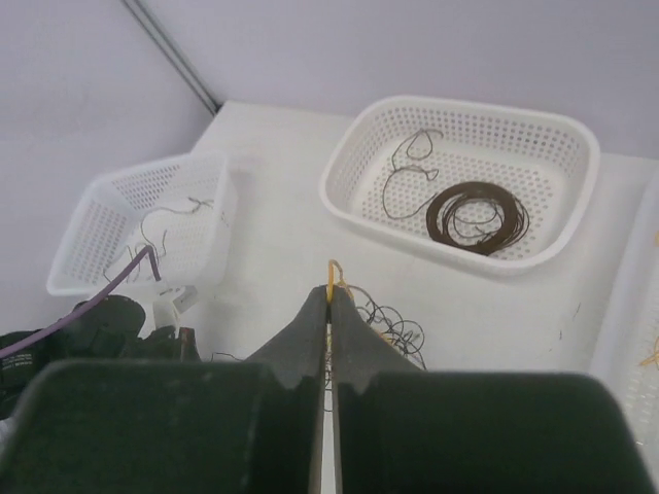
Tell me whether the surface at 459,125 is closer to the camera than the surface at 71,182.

yes

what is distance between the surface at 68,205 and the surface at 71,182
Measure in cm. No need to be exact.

around 5 cm

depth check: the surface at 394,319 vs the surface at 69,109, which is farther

the surface at 69,109

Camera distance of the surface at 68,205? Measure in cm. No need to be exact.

around 80 cm

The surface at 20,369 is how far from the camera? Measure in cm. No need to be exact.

around 40 cm

